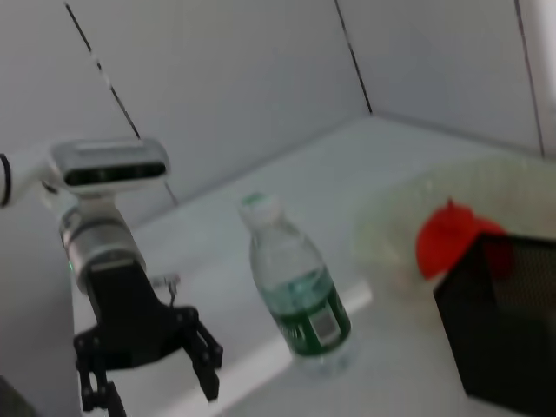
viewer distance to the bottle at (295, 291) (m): 0.410
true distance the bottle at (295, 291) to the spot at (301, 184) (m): 0.421
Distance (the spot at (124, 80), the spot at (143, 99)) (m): 0.041
